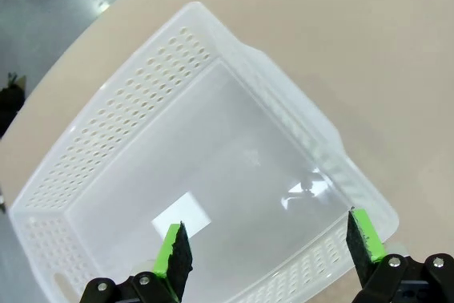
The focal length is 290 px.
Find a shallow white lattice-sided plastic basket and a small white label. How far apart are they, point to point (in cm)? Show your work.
Shallow white lattice-sided plastic basket: pixel (200, 133), depth ~ 26.2 cm
Small white label: pixel (186, 209), depth ~ 25.6 cm
Offset in the image plane ~ 7.1 cm
Depth offset = 26.2 - 25.6 = 0.6 cm
Total distance = sqrt(offset in the image plane**2 + depth offset**2) = sqrt(7.1**2 + 0.6**2) = 7.1 cm
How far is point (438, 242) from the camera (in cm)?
21.4
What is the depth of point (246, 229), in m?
0.245
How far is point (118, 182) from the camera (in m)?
0.272
